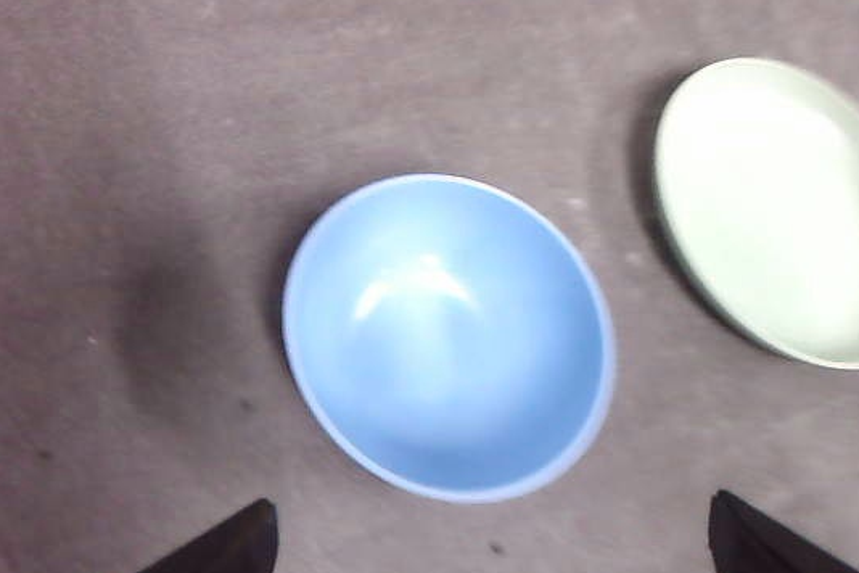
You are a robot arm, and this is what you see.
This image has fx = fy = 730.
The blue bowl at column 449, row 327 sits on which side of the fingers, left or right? left
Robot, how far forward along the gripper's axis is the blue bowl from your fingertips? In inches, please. 8.5 inches
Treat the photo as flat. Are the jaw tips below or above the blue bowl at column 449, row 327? below
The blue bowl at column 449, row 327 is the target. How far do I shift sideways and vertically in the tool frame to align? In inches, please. 0.9 inches to the left, then 1.7 inches down
